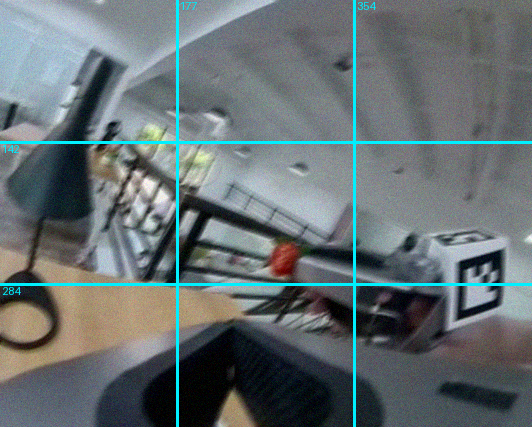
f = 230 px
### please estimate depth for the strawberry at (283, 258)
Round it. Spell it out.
Twenty-two centimetres.

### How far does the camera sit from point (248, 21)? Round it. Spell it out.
One hundred twenty-two centimetres.

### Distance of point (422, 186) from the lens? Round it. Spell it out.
Five hundred thirteen centimetres.

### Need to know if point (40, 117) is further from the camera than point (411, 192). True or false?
False.

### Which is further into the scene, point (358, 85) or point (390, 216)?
Point (390, 216).

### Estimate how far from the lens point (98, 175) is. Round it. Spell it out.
One hundred forty-seven centimetres.

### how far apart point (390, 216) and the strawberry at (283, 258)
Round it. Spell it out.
Six hundred thirty centimetres.

